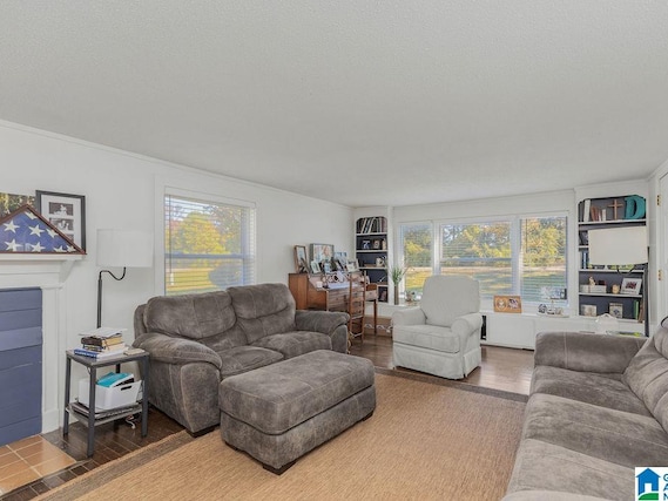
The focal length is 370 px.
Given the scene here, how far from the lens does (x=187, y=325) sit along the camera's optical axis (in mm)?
3293

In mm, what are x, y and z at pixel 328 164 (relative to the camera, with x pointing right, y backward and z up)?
(-56, -3761, 876)

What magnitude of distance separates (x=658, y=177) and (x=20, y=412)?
6205mm

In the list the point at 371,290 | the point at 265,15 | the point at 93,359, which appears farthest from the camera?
the point at 371,290

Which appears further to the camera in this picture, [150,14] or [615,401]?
[615,401]

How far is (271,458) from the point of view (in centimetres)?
216

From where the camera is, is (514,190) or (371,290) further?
(371,290)

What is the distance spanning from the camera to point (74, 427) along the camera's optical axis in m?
2.87

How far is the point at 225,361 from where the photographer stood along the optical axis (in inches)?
117

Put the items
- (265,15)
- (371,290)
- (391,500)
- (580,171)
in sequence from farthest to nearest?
(371,290) → (580,171) → (391,500) → (265,15)

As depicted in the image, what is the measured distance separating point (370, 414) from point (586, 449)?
65.1 inches

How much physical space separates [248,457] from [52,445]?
55.1 inches

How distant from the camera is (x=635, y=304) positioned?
447cm

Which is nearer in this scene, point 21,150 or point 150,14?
point 150,14

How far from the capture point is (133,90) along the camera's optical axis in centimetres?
216

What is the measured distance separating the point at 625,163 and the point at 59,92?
15.7ft

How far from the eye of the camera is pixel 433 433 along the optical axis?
8.54 feet

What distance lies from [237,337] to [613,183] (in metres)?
4.90

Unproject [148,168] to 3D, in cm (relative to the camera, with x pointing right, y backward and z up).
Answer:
(-177, -358, 79)

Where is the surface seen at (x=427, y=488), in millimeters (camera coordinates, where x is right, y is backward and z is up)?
(514, -1986, -1299)

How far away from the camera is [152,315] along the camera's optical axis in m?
3.18

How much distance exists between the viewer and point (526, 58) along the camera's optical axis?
173cm

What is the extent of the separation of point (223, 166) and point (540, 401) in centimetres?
338
